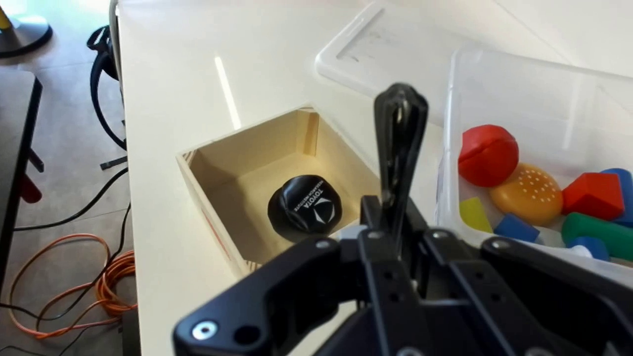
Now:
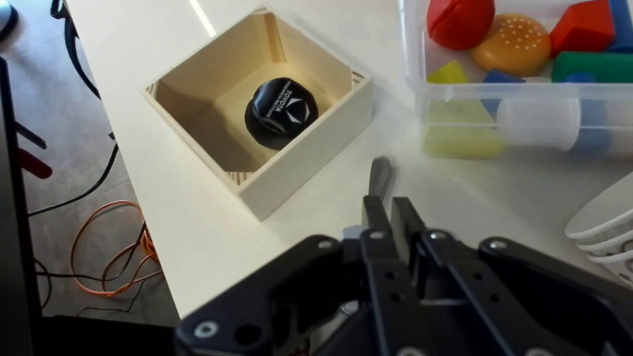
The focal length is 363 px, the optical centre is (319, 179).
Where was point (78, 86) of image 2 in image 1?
[86, 112]
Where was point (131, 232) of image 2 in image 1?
[89, 270]
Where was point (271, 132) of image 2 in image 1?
[294, 226]
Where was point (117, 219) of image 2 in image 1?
[79, 252]
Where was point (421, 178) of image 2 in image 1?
hidden
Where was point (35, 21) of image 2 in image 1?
[67, 44]
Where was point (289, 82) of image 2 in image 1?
[321, 181]
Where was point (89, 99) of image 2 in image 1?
[92, 126]
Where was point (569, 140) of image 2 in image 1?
hidden
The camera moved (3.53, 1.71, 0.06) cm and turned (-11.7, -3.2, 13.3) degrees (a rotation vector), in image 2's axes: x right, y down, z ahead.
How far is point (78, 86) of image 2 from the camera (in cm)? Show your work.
In image 1: (86, 112)
Lens distortion: small
Corrected for the turn = (86, 112) rotated by (11.7, 3.2, -13.3) degrees = (87, 91)
Disparity in x = 87 - 78 = 9 px, too small to triangulate
Estimated depth ≈ 156.5 cm
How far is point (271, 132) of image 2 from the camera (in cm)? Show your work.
In image 1: (294, 226)
Lens distortion: small
Corrected for the turn = (294, 226) rotated by (11.7, 3.2, -13.3) degrees = (317, 154)
Disparity in x = 317 - 271 = 46 px
Pixels from centre = 317 - 319 = -2 px
Depth = (focal length · move right - pixels from centre · move ahead) / disparity = (363 · 3.53 - (-2) · 0.06) / 46 = (1281.39 - (-0.12)) / 46 = 1281.51 / 46 = 27.9 cm
